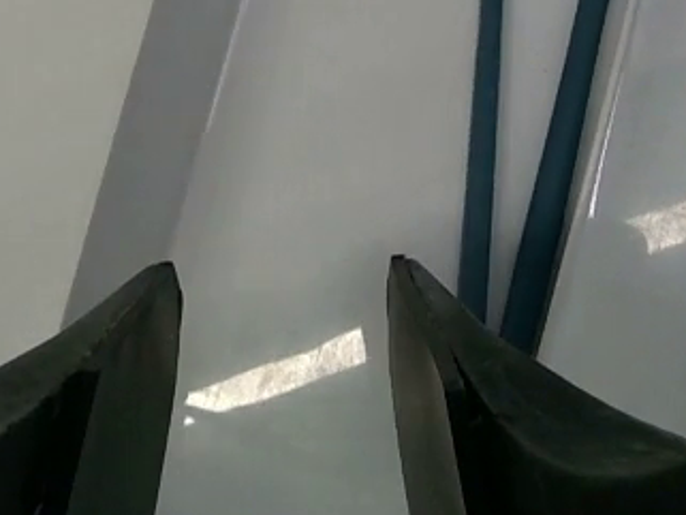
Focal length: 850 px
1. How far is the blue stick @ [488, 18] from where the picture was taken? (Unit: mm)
Depth: 206 mm.
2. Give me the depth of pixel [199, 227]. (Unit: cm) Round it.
I'd say 23 cm.
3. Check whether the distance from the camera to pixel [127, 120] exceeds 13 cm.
Yes
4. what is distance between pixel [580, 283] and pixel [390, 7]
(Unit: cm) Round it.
Straight line: 8 cm.
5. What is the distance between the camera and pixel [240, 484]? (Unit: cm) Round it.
It's roughly 22 cm from the lens.
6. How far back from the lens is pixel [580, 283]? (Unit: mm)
Roughly 197 mm from the viewpoint.
